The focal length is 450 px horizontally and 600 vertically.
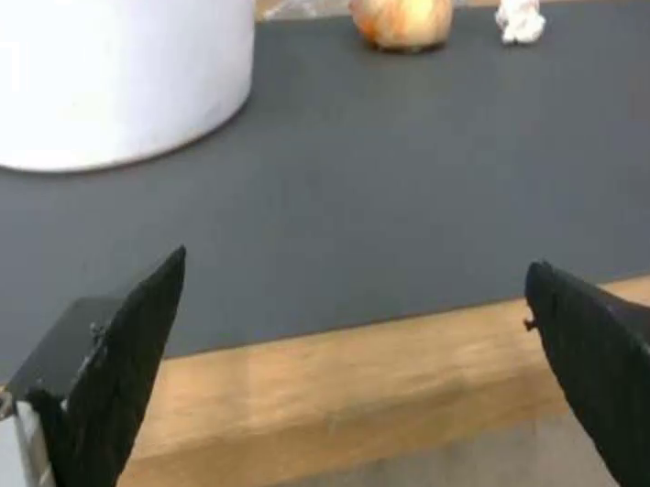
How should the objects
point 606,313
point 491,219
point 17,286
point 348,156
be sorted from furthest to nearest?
point 348,156 → point 491,219 → point 17,286 → point 606,313

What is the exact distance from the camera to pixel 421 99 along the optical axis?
0.315m

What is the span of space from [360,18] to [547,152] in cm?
19.4

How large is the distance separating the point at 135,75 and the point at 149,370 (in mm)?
156

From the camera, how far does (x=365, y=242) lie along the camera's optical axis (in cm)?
19.8

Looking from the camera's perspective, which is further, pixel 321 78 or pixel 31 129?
pixel 321 78

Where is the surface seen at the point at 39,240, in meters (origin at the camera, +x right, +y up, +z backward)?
(-0.127, 0.001, -0.198)

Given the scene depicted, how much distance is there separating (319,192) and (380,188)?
32 millimetres

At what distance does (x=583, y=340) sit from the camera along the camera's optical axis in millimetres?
100

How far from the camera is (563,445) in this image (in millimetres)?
995

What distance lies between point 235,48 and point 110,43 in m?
0.077

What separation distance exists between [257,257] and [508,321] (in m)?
0.101

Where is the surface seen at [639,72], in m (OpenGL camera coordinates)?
(0.245, 0.100, -0.355)

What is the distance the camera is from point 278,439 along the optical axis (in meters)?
0.138

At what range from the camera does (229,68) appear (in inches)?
10.70

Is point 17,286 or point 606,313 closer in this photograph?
point 606,313

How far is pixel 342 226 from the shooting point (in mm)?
207

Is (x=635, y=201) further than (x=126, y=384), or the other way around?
(x=635, y=201)

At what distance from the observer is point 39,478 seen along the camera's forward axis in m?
0.071

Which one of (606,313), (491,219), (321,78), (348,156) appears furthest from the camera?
(321,78)

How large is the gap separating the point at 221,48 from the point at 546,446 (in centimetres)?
102.0

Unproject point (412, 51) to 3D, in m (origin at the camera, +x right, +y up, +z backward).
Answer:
(0.075, 0.123, -0.392)

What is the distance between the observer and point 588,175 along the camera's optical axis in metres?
0.239
